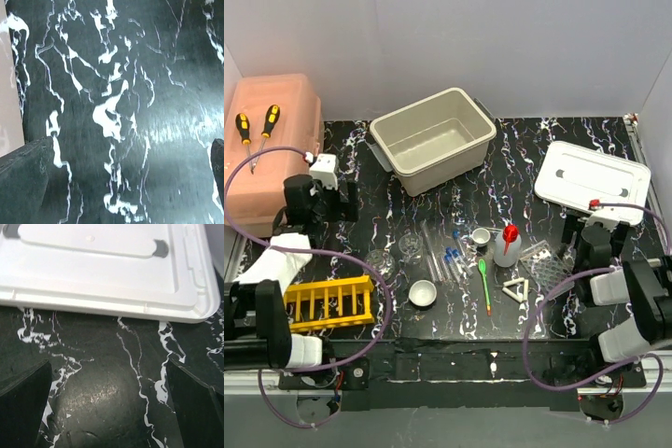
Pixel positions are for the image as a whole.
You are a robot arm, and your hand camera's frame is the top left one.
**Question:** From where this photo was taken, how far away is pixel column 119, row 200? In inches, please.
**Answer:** 9.5

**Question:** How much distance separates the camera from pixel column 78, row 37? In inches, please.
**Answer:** 10.8

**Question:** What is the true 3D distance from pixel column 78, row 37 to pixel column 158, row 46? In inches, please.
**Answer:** 3.2

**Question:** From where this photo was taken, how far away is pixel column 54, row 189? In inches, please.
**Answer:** 9.8

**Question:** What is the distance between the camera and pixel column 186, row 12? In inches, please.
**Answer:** 10.6

